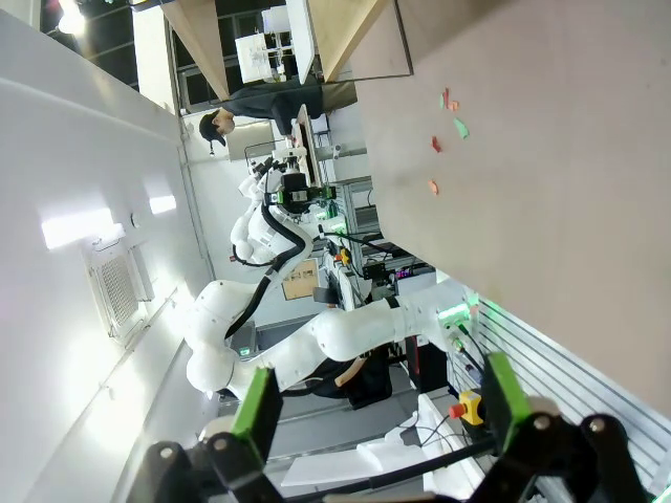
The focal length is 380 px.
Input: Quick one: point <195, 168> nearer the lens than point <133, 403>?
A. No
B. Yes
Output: A
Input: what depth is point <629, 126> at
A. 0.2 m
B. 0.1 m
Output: A
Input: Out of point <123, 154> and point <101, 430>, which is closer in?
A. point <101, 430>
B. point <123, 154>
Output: A
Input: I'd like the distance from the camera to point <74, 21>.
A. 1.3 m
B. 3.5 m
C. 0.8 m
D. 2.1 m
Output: B
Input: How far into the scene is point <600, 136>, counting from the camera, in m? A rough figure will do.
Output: 0.3 m
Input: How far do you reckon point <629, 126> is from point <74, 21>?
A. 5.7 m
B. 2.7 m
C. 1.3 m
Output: A
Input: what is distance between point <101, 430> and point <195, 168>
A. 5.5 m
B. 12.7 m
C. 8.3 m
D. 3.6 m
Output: A
